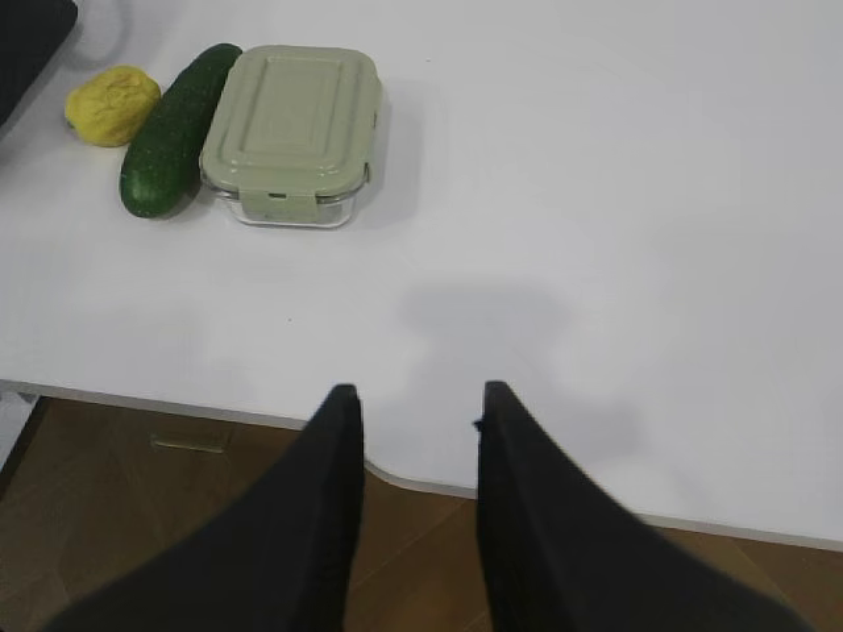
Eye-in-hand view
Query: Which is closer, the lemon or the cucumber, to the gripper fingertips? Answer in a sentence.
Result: The closer one is the cucumber.
